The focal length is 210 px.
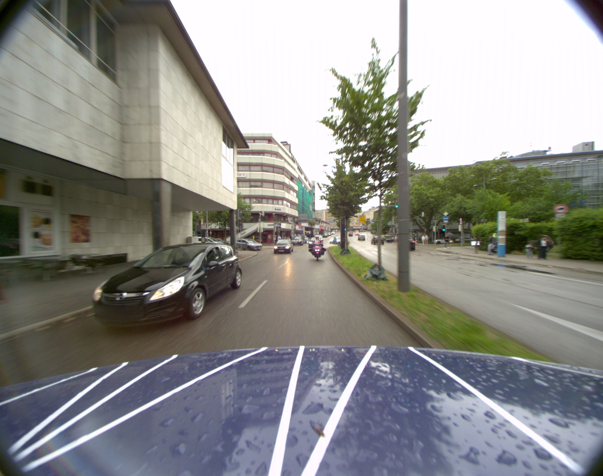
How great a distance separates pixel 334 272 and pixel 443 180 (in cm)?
5157

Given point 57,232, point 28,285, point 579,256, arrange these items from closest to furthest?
1. point 28,285
2. point 57,232
3. point 579,256

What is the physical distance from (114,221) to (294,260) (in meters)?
10.3

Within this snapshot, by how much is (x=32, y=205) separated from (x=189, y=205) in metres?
7.56

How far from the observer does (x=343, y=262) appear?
38.1 feet

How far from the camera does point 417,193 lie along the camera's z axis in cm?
4114

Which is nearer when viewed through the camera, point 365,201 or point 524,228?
point 365,201

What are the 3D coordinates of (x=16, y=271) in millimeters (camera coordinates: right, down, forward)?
(-9497, 1026, 7023)

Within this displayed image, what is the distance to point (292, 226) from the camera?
5055cm

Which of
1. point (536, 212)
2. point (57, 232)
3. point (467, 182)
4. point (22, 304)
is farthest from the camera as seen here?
point (467, 182)

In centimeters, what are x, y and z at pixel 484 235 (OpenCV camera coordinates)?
(1804, -48, 2101)

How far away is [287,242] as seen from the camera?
72.8 feet

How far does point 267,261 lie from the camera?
15184 mm

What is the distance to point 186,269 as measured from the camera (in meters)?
5.74

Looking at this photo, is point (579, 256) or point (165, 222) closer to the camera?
point (165, 222)

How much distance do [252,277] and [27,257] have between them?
770 centimetres

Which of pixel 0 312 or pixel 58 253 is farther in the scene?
pixel 58 253

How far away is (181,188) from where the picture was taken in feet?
32.3

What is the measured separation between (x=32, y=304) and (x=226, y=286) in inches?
179

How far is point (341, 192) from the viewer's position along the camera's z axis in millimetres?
15800

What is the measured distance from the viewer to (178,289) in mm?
3728

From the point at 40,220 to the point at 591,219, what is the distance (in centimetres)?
2598

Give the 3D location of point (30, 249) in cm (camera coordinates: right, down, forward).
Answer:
(-958, 34, 746)
